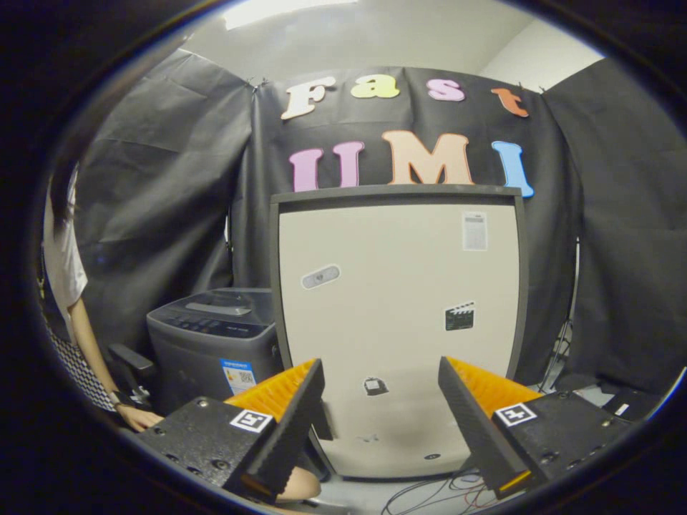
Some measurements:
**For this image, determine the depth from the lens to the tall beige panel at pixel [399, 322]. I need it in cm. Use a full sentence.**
The distance from the camera to the tall beige panel at pixel [399, 322] is 30 cm.

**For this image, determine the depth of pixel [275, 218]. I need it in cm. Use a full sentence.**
The range from the camera to pixel [275, 218] is 33 cm.

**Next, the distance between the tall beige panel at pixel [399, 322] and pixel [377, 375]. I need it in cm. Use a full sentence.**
The 3D distance between the tall beige panel at pixel [399, 322] and pixel [377, 375] comes to 11 cm.

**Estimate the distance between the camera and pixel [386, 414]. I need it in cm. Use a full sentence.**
From where the picture was taken, pixel [386, 414] is about 31 cm away.

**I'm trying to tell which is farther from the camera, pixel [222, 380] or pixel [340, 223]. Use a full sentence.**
Between pixel [222, 380] and pixel [340, 223], the one lying at greater depth is pixel [222, 380].

